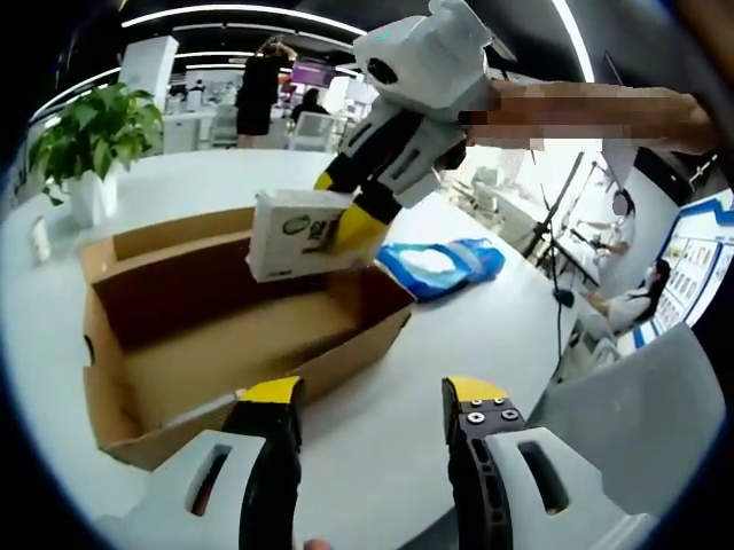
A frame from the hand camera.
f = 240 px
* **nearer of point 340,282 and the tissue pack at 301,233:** The tissue pack at 301,233
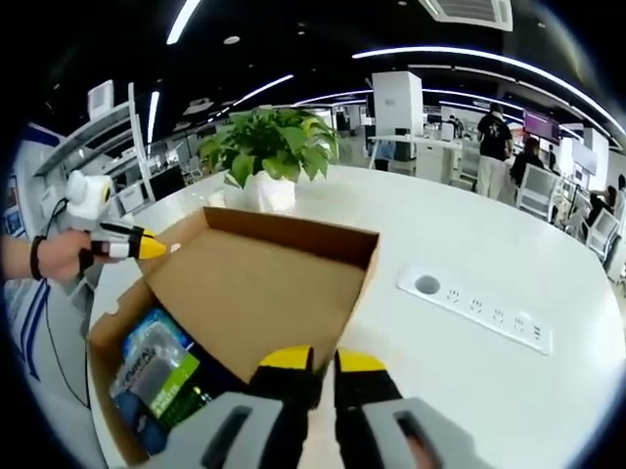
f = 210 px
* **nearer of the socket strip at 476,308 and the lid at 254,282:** The lid
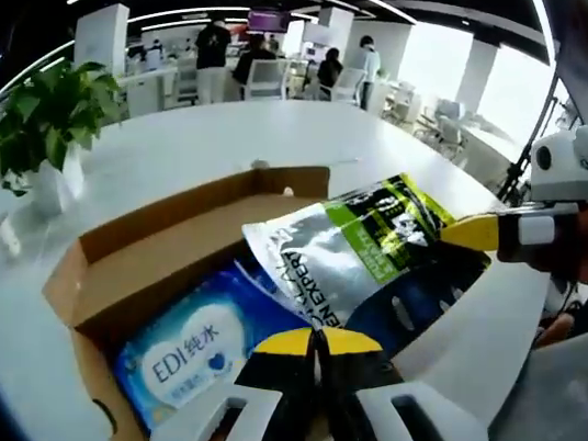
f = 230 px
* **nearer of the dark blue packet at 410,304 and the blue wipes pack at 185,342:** The dark blue packet
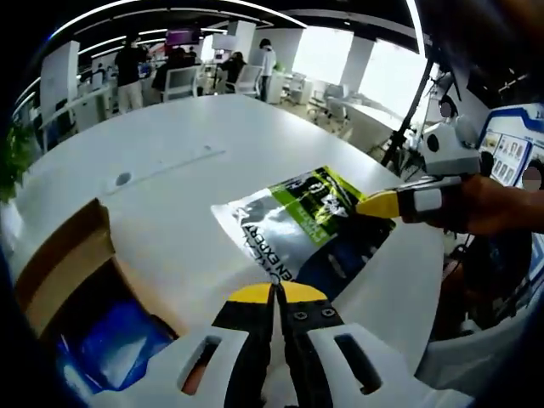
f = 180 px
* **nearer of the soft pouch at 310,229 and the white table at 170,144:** The soft pouch
